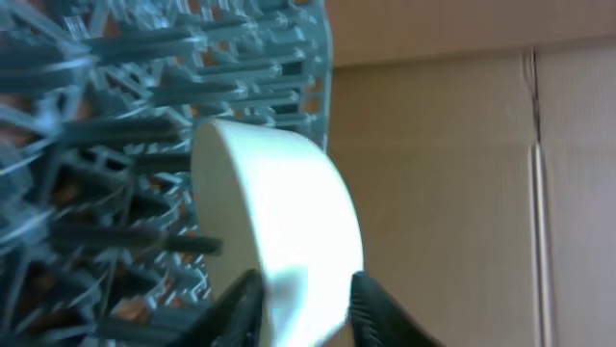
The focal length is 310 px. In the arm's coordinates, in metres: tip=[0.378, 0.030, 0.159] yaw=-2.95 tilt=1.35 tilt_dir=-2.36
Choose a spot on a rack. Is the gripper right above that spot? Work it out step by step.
Rack: at (116, 78)
Where the gripper would land: left of the image
Gap right in the image ≈ 0.056 m
Gap up in the image ≈ 0.110 m
Image right, in the arm's axes = (cos(yaw), sin(yaw)) = (cos(-2.95), sin(-2.95)) = (-0.982, -0.190)
Image up, in the arm's axes = (-sin(yaw), cos(yaw)) = (0.190, -0.982)
Move = gap right × image right + gap up × image up = 0.056 × (-0.982, -0.190) + 0.110 × (0.190, -0.982) = (-0.034, -0.119) m
New position = tip + move = (0.378, 0.030) + (-0.034, -0.119) = (0.344, -0.089) m
Distance to move = √((-0.034)² + (-0.119)²) = 0.124 m
Lined up (within 0.02 m)? 0.124 ≥ 0.02, so no
